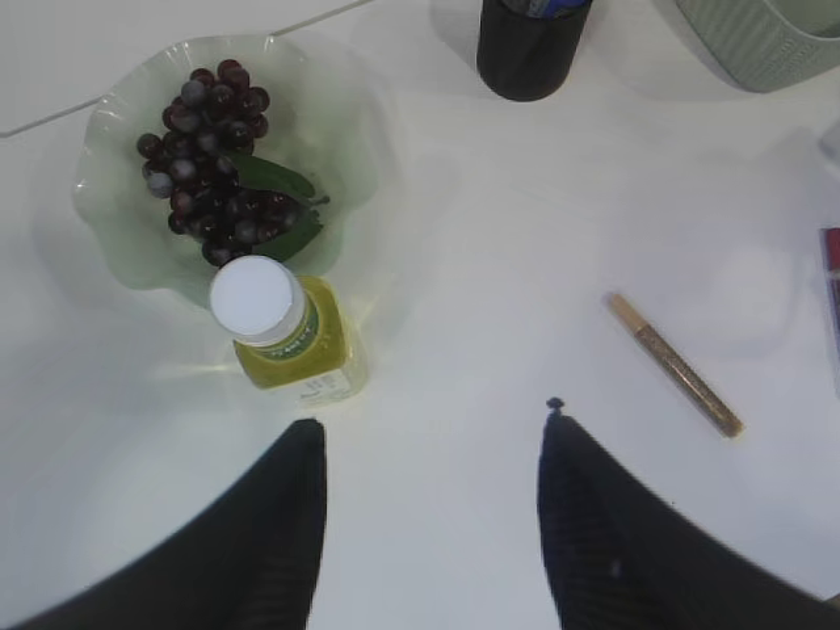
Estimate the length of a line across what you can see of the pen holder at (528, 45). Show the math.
Actual span: about 7.9 cm
Opposite edges: (477, 51), (575, 51)
Apparent span = 575 - 477 = 98 px
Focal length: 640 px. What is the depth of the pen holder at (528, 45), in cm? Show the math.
Depth = focal length * actual span / apparent span = 640 * 7.9 / 98 = 51.6 cm
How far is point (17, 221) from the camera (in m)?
0.525
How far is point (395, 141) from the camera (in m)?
0.541
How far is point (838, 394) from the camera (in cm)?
47.9
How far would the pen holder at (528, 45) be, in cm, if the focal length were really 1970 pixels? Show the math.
Depth = focal length * actual span / apparent span = 1970 * 7.9 / 98 = 158.8 cm
